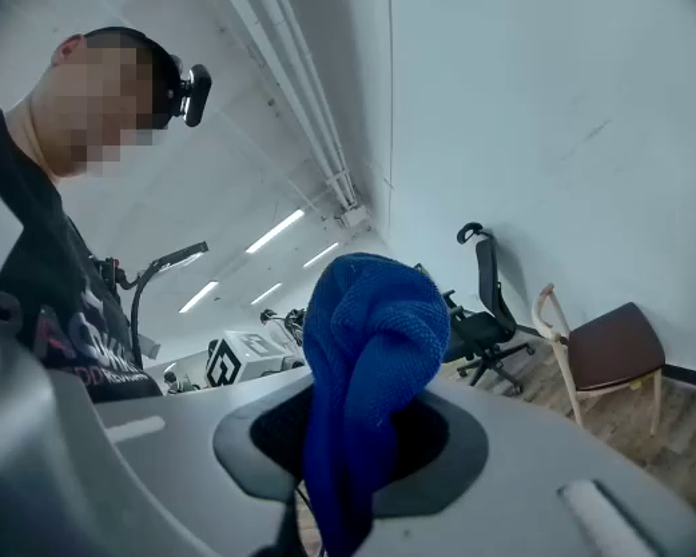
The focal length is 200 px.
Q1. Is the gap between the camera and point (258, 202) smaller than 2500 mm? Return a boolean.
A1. False

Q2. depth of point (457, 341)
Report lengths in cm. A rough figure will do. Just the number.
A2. 124

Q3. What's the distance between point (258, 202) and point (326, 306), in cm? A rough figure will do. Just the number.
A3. 385

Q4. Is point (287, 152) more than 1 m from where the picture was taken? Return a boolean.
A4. True

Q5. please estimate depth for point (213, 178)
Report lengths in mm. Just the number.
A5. 2409

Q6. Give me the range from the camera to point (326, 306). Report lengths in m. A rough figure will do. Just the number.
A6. 0.08

